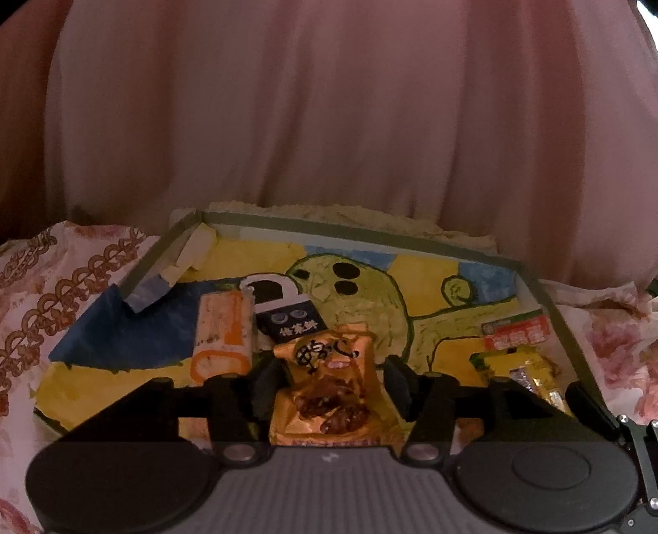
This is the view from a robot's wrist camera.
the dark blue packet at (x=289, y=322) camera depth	22.0 centimeters
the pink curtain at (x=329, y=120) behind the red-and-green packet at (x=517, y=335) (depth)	13.6 centimeters
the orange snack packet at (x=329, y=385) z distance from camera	15.3 centimeters
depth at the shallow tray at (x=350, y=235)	30.9 centimeters
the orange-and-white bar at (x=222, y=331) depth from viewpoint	17.5 centimeters
